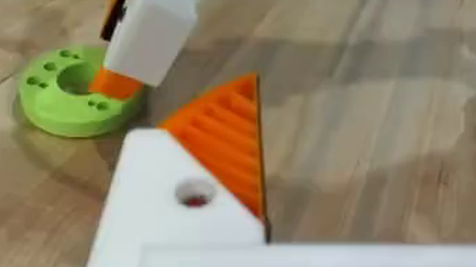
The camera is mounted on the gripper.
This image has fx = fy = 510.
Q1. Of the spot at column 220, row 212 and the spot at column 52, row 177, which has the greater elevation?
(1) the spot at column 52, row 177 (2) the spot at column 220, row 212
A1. (2)

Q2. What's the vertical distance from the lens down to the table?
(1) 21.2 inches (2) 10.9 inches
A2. (2)

